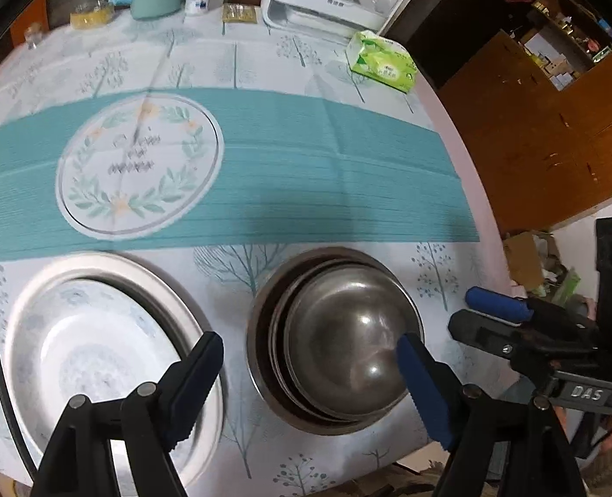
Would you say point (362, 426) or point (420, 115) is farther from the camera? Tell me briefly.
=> It's point (420, 115).
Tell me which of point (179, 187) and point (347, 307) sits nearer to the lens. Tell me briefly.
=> The closer one is point (347, 307).
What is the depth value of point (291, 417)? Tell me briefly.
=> It's about 160 mm away.
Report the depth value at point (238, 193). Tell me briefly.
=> About 260 mm from the camera.
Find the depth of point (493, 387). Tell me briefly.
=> Roughly 299 mm.
